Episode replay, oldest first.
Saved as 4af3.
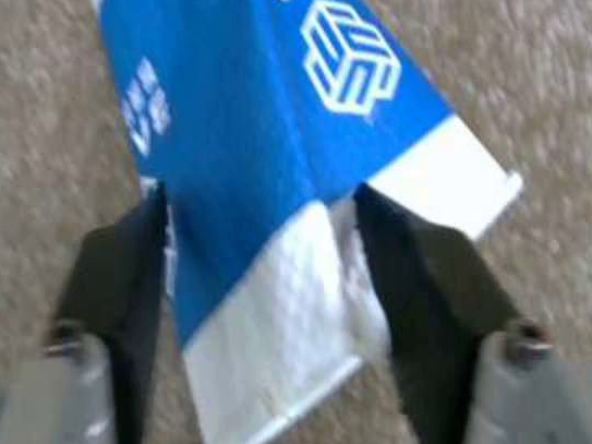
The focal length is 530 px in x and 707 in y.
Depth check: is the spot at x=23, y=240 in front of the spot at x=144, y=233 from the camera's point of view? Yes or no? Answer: no
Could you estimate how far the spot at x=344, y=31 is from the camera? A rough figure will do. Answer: 151 millimeters
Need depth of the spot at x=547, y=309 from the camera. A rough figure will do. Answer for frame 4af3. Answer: 179 millimeters
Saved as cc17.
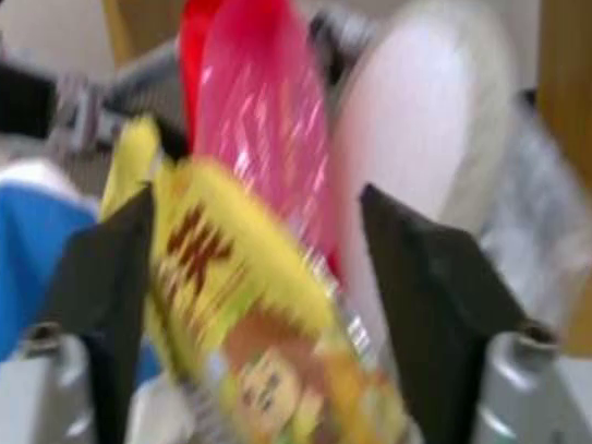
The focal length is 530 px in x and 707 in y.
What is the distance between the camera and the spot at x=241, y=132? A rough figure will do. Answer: 186 millimeters
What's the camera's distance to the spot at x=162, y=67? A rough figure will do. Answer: 254 millimeters
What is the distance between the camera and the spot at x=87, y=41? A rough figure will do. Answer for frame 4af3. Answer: 212 millimeters
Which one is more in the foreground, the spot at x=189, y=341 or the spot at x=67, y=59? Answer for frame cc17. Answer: the spot at x=189, y=341
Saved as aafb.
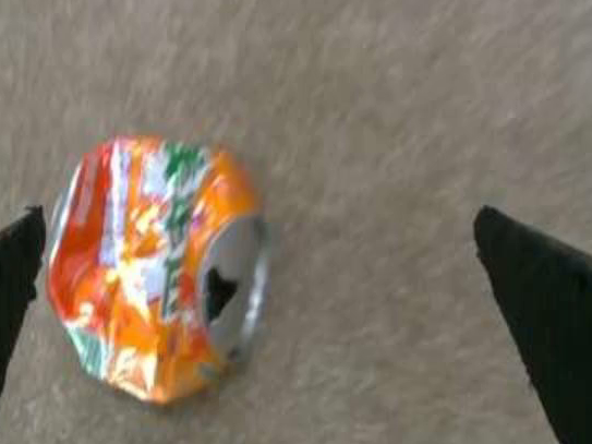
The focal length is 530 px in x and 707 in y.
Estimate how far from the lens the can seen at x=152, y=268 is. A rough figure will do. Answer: 234 millimeters
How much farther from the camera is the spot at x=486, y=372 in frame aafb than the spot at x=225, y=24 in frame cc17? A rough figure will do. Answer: 42 millimeters
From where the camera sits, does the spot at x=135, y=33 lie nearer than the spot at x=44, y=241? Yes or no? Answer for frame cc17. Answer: no
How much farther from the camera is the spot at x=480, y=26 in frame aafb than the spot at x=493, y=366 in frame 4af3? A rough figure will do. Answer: 199 millimeters
